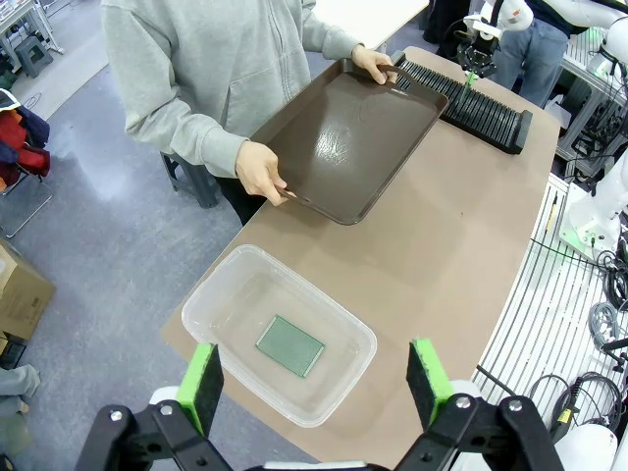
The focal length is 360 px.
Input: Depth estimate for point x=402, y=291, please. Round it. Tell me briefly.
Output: 0.72 m.
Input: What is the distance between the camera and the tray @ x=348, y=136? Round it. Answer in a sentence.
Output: The depth is 0.69 m.
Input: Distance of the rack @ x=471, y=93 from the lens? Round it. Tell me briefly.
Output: Close to 0.95 m.
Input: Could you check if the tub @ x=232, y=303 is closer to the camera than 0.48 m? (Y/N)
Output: N
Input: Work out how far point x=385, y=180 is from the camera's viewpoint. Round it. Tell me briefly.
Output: 0.64 m or so.
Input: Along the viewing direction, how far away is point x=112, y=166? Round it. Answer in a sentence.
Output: It's 2.03 m away.
